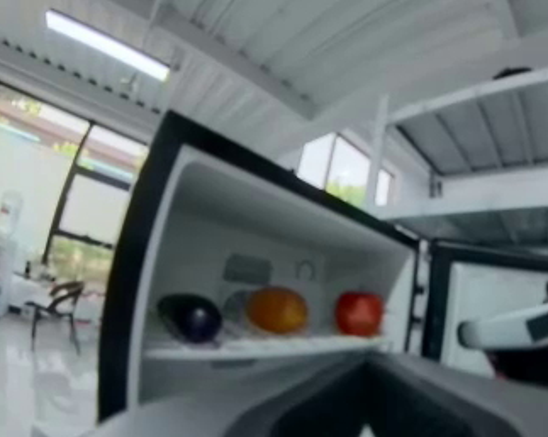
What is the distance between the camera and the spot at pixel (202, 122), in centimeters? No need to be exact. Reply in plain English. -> The scene depth at the spot at pixel (202, 122) is 345 cm.
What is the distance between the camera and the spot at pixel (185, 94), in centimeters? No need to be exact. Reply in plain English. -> The scene depth at the spot at pixel (185, 94) is 289 cm.
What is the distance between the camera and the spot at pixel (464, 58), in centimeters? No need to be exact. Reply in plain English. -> The scene depth at the spot at pixel (464, 58) is 118 cm.
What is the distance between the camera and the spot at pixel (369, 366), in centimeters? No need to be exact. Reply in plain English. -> The scene depth at the spot at pixel (369, 366) is 9 cm.
